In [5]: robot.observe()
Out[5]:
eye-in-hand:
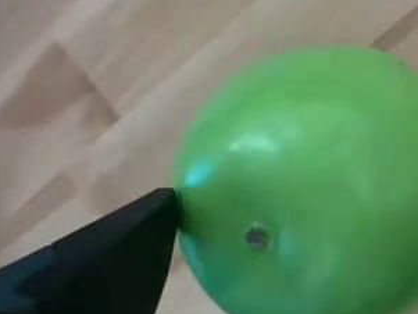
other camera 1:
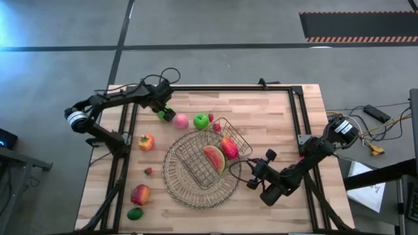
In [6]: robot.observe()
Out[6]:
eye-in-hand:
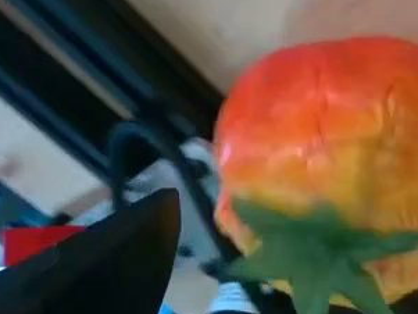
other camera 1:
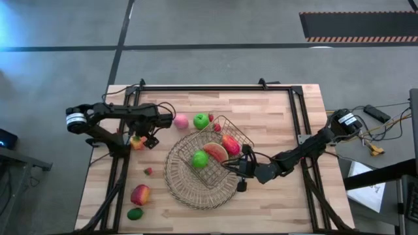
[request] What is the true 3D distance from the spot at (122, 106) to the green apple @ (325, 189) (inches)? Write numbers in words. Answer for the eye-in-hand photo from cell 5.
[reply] Four inches
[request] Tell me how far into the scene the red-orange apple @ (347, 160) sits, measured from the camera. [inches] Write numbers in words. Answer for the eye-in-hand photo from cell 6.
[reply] Three inches
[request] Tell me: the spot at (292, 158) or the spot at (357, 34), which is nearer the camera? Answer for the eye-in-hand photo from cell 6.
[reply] The spot at (292, 158)
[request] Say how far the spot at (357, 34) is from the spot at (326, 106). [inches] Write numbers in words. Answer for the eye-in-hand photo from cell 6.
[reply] Two inches
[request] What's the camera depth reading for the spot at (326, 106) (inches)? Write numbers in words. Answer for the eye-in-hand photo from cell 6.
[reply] Four inches
